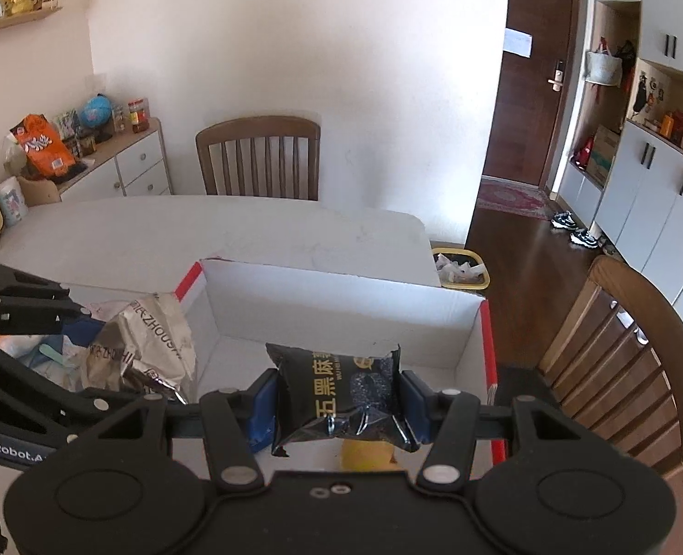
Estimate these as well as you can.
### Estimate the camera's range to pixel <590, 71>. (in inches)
66.9 in

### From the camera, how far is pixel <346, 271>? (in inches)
18.8 in

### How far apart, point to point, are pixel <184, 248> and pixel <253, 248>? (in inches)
4.6 in

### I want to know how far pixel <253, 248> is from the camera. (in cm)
51.8 cm

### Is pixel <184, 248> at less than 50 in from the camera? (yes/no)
Yes

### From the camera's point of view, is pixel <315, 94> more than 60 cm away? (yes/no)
Yes

